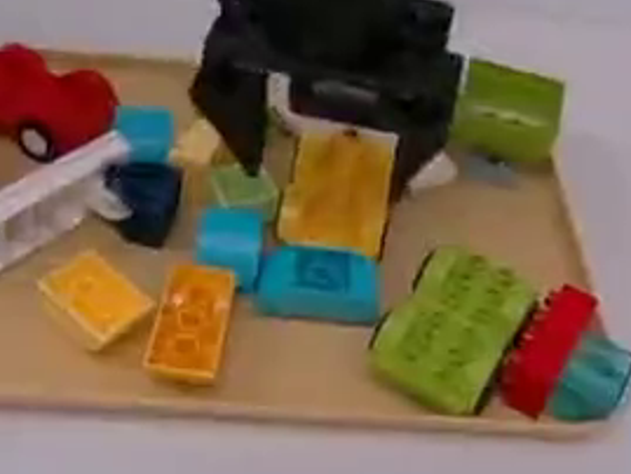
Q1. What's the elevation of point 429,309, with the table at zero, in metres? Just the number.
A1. 0.027

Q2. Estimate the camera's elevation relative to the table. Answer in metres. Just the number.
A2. 0.367

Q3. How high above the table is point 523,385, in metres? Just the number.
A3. 0.023

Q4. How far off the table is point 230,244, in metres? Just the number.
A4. 0.030

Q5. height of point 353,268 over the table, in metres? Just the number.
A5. 0.025

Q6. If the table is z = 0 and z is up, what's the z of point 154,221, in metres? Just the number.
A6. 0.026

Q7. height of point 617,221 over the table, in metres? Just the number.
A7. 0.000

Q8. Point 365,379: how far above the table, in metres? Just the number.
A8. 0.000

